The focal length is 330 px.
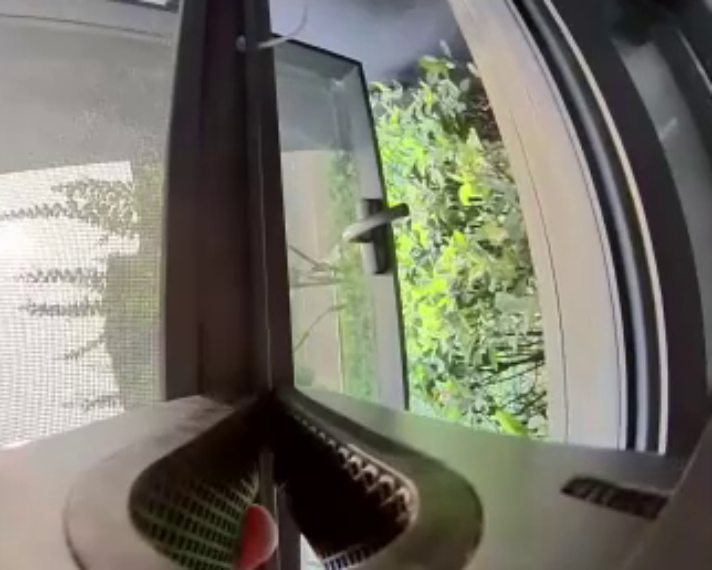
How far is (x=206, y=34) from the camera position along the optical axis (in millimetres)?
107

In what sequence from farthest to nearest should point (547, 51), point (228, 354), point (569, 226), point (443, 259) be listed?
point (443, 259), point (569, 226), point (547, 51), point (228, 354)

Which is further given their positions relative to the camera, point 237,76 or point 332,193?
point 332,193

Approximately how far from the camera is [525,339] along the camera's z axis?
1.431ft

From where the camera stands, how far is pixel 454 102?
0.52 metres

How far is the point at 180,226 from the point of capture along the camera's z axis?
0.10m

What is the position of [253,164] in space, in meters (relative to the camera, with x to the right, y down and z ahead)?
(-0.038, -0.045, 0.115)

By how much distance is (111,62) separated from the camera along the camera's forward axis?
1.044 feet

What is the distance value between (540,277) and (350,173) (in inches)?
13.44

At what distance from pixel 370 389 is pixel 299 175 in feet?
1.12

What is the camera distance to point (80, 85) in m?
0.29

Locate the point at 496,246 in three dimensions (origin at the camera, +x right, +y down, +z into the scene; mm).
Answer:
(201, -50, 478)

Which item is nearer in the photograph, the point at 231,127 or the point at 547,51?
the point at 231,127

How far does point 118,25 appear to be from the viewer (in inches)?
12.13

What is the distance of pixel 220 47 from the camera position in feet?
0.36

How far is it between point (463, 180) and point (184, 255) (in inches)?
20.10

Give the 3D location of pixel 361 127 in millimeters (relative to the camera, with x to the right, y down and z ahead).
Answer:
(18, -268, 538)

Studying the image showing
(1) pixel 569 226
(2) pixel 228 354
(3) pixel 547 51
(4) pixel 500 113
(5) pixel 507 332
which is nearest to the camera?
(2) pixel 228 354

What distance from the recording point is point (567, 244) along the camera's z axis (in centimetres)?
26.5

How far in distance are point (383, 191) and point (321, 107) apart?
0.601ft

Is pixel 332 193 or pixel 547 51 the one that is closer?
pixel 547 51

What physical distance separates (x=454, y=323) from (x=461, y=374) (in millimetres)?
85

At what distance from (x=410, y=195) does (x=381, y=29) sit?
345 mm
